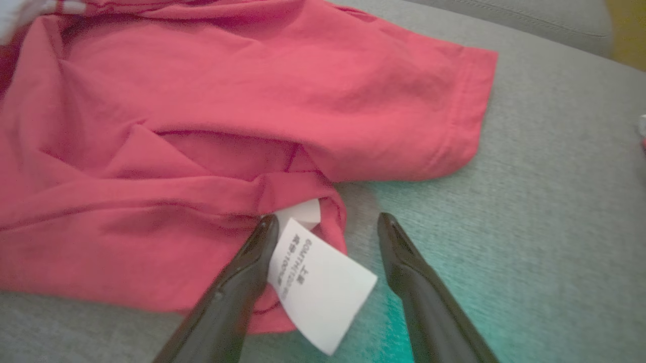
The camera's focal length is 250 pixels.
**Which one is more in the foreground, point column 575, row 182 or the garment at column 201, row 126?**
Should be the garment at column 201, row 126.

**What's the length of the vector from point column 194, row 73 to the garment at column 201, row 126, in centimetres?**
Estimated: 5.6cm.

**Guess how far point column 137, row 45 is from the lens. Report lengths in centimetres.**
Roughly 14.2cm from the viewpoint.

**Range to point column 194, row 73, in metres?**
About 0.131m.

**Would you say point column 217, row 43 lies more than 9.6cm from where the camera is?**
yes

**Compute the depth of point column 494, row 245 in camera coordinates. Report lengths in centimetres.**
About 10.1cm.

